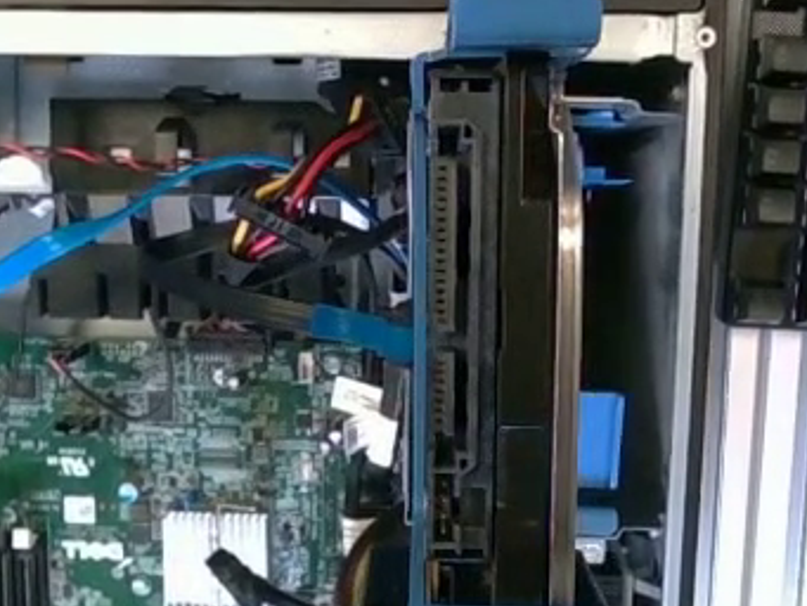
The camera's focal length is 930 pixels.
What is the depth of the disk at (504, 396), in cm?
11.6
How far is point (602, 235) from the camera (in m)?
0.28
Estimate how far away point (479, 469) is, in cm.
11.7
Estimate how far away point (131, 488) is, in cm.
39.7
